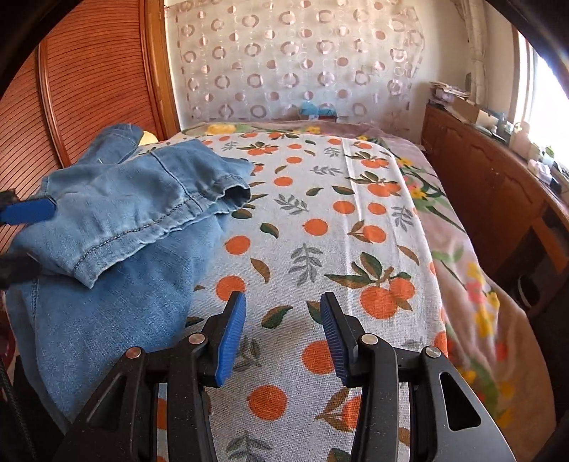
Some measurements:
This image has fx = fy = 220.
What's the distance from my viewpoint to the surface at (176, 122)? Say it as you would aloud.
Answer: one hundred seventy-four centimetres
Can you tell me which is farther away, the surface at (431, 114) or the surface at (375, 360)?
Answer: the surface at (431, 114)
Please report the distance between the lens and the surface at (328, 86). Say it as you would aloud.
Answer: one hundred fifty-one centimetres
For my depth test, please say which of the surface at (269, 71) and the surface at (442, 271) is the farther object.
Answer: the surface at (269, 71)
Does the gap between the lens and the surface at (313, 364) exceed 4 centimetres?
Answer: yes
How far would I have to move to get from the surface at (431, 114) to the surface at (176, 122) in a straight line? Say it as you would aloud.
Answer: two hundred thirty centimetres
